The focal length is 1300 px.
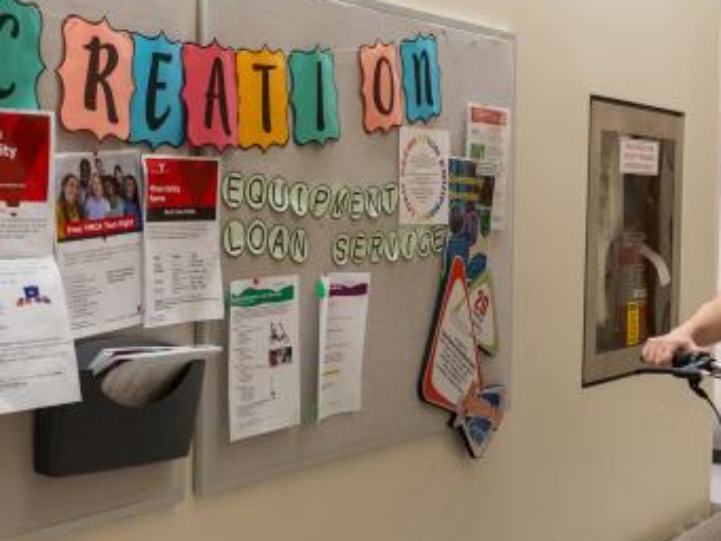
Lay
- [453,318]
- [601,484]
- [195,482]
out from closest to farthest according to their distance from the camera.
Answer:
1. [195,482]
2. [453,318]
3. [601,484]

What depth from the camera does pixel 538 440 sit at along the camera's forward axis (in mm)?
3668

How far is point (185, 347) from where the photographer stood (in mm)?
2254

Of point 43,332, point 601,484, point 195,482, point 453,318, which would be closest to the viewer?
point 43,332

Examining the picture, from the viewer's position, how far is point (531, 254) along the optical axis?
141 inches

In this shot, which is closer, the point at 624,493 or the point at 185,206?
the point at 185,206

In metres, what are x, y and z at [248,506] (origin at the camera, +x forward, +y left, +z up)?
(2.57, 0.22, -0.47)

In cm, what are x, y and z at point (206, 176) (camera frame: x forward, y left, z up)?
(234, 28, 17)

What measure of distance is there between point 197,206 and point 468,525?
54.4 inches

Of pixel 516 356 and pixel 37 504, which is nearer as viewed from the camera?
pixel 37 504

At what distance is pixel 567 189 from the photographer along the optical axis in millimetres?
3758

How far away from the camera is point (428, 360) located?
3.09 meters

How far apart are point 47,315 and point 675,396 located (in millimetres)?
3091

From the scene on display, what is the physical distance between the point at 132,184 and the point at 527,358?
1.68 m

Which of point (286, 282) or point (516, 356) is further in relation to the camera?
point (516, 356)

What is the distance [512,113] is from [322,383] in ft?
3.43

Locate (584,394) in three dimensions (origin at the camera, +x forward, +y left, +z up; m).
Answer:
(3.94, -0.67, -0.37)

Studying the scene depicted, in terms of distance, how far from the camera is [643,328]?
4.28 m

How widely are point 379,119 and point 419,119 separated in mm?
181

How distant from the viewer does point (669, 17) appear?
4.34 meters

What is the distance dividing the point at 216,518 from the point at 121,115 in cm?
81

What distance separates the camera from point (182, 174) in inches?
90.1

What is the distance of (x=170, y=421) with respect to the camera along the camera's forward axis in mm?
2215
